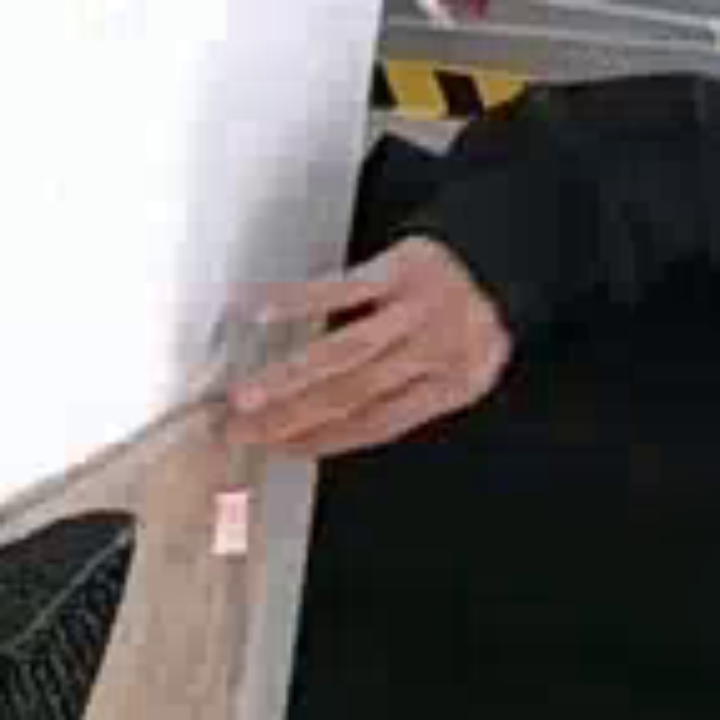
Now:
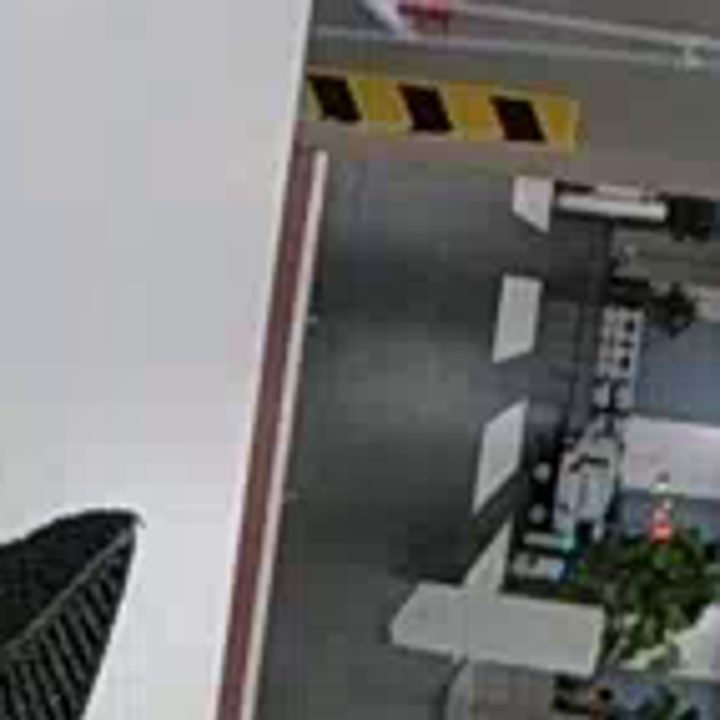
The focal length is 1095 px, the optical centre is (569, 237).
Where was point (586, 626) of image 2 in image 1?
hidden
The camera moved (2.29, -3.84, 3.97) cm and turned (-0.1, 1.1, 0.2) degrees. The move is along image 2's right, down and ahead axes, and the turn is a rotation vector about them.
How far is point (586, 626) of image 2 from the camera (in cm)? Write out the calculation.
In image 1: hidden, so can't triangulate
Depth ≈ 502.8 cm
